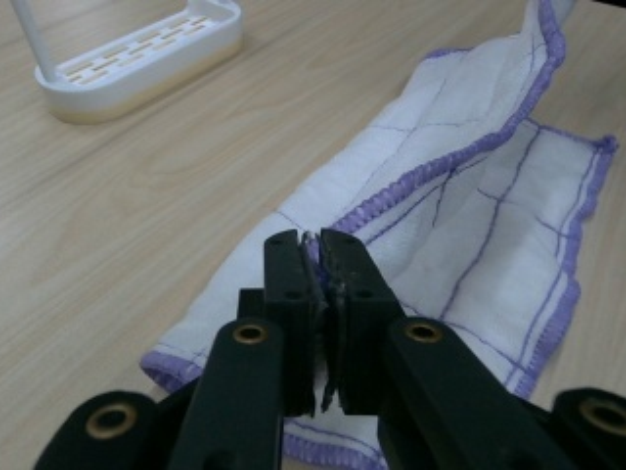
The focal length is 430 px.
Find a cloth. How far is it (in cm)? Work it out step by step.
Location: (476, 206)
Opposite edges: (333, 161), (541, 371)
Size in the image = √((541 - 333)² + (371 - 161)²) = 296 px
Actual size ≈ 14.5 cm
Distance = focal length · actual size / size in the image = 430 · 14.5 / 296 = 21.1 cm
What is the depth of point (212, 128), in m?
0.276
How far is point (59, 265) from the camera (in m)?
0.206
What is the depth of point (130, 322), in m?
0.187
